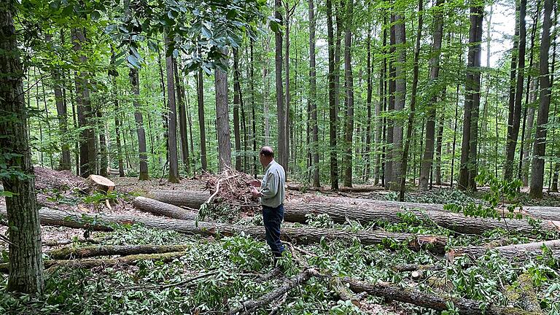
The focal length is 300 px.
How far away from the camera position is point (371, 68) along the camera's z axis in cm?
1769

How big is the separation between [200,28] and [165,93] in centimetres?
2147

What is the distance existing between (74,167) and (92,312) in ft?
67.9

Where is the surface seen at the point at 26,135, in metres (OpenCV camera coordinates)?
(-2.47, -0.21, 2.90)

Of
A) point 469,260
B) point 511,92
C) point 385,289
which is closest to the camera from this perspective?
point 385,289

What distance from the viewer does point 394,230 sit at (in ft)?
20.1

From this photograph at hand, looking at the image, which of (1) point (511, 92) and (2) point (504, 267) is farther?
(1) point (511, 92)

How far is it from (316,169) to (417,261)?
8483mm

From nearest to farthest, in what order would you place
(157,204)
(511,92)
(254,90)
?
(157,204), (511,92), (254,90)

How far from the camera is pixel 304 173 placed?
19.4 metres

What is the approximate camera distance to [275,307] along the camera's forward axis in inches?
132

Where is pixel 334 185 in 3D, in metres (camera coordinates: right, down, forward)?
(2.30, 1.19, 12.59)

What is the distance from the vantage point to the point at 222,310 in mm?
3256

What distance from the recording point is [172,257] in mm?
4762

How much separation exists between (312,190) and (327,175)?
16.2 ft

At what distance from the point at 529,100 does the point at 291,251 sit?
73.2ft

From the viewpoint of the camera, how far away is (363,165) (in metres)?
18.0

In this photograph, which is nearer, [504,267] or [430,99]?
[504,267]

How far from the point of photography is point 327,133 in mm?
21703

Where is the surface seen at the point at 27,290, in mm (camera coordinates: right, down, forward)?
(-2630, 1385, 3092)

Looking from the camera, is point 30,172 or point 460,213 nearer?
point 30,172

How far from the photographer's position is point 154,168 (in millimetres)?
22062

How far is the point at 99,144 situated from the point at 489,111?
24590 millimetres
